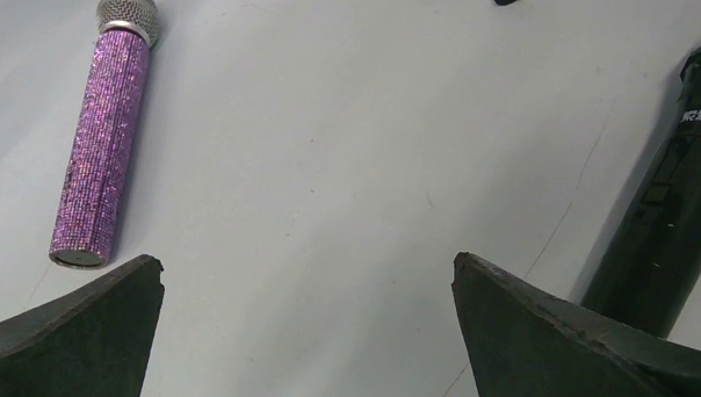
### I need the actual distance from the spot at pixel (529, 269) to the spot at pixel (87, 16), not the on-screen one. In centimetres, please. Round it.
Around 46 cm, point to point.

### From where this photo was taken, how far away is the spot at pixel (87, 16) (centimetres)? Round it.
The camera is 47 cm from the spot at pixel (87, 16).

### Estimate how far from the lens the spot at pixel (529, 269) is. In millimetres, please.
Around 262 mm.

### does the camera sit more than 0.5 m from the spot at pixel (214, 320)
no

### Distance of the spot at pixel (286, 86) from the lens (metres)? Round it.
It's 0.36 m away.

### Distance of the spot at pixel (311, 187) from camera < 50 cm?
yes

